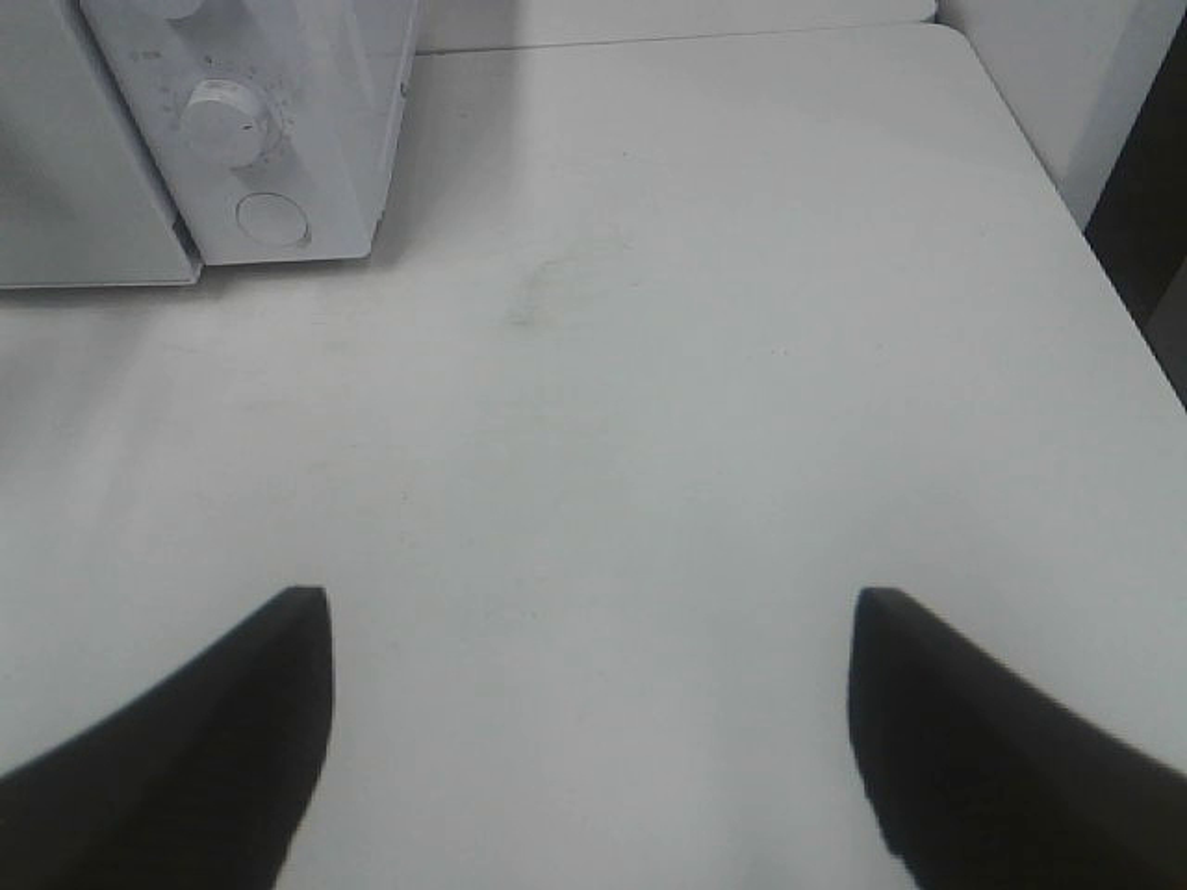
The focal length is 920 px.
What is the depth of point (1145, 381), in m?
0.46
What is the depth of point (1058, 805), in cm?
7.5
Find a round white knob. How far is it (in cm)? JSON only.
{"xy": [229, 125], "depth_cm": 43.2}
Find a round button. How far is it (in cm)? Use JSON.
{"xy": [269, 217], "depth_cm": 49.3}
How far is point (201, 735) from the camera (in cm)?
8.1
